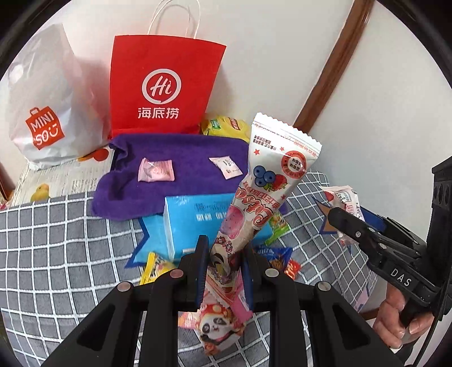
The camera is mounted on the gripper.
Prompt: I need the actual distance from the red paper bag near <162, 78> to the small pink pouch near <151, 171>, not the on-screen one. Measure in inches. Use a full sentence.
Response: A string stretched from the red paper bag near <162, 78> to the small pink pouch near <151, 171> would measure 8 inches.

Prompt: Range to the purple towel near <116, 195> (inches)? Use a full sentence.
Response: In this image, the depth of the purple towel near <116, 195> is roughly 10 inches.

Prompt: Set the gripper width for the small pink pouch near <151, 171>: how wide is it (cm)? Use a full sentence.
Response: The span of the small pink pouch near <151, 171> from edge to edge is 4 centimeters.

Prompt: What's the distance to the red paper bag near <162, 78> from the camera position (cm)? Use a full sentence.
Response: The distance between the lens and the red paper bag near <162, 78> is 28 centimeters.

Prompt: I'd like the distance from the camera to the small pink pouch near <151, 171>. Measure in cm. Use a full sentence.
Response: The z-distance from the camera to the small pink pouch near <151, 171> is 31 centimeters.

